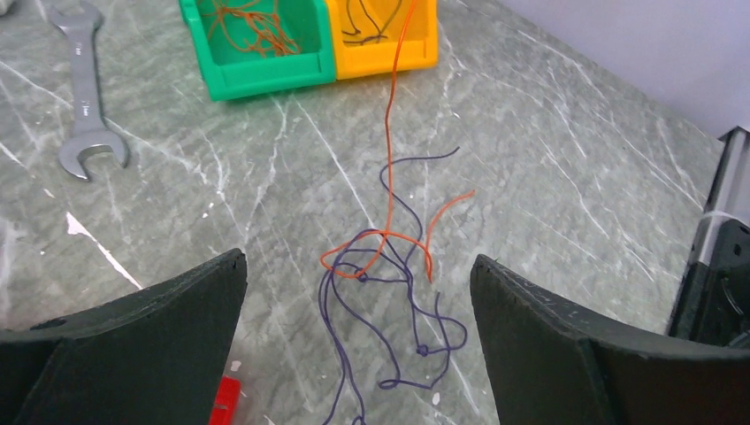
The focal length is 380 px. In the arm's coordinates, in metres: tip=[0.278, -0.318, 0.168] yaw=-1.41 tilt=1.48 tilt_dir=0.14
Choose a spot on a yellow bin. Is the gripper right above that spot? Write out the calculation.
Yellow bin: at (365, 19)
Spot straight below the gripper: (325, 355)
Error right in the image ≈ 0.014 m
Error up in the image ≈ 0.376 m
Image right, in the arm's axes = (cos(yaw), sin(yaw)) = (cos(-1.41), sin(-1.41)) = (0.160, -0.987)
Image up, in the arm's axes = (-sin(yaw), cos(yaw)) = (0.987, 0.160)
Move = error right · image right + error up · image up = 0.014 · (0.160, -0.987) + 0.376 · (0.987, 0.160) = (0.373, 0.046) m
New position = tip + move = (0.278, -0.318) + (0.373, 0.046) = (0.651, -0.272) m
Length of the move = √(0.373² + 0.046²) = 0.376 m
Lined up (within 0.02 m)? 0.376 ≥ 0.02, so no
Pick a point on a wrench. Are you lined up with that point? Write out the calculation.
Wrench: at (95, 139)
Spot straight below the gripper: (325, 355)
Error right in the image ≈ -0.206 m
Error up in the image ≈ 0.158 m
Image right, in the arm's axes = (cos(yaw), sin(yaw)) = (cos(-1.41), sin(-1.41)) = (0.160, -0.987)
Image up, in the arm's axes = (-sin(yaw), cos(yaw)) = (0.987, 0.160)
Move = error right · image right + error up · image up = -0.206 · (0.160, -0.987) + 0.158 · (0.987, 0.160) = (0.123, 0.229) m
New position = tip + move = (0.278, -0.318) + (0.123, 0.229) = (0.401, -0.089) m
Length of the move = √(0.123² + 0.229²) = 0.260 m
Lined up (within 0.02 m)? 0.260 ≥ 0.02, so no
